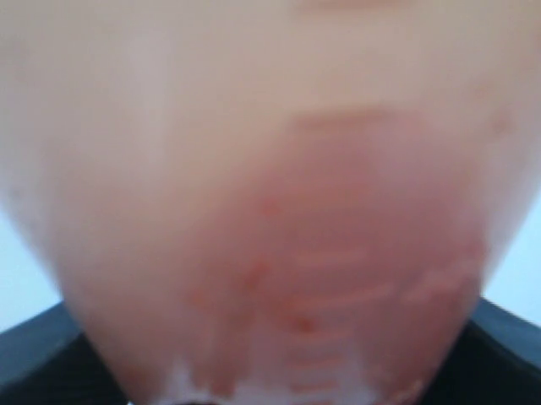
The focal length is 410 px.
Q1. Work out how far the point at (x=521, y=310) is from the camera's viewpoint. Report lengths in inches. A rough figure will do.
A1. 8

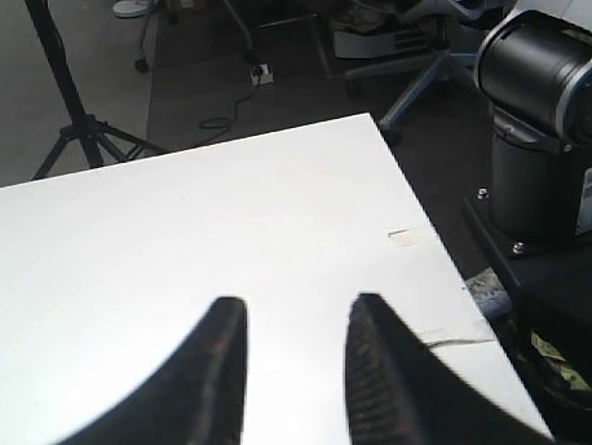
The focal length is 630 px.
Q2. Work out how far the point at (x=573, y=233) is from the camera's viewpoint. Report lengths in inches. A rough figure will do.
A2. 19

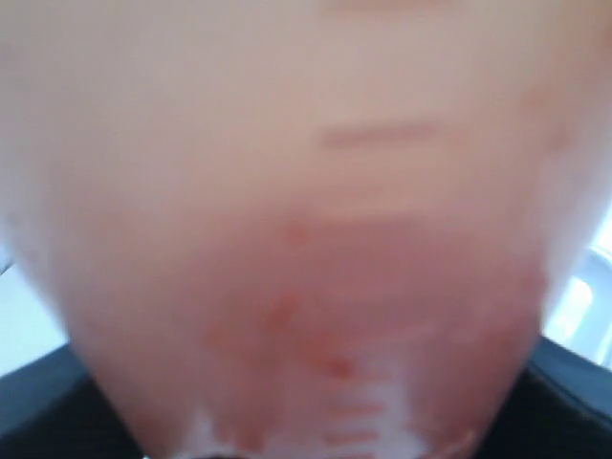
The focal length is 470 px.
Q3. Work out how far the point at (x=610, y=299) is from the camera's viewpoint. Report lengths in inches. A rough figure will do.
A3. 10

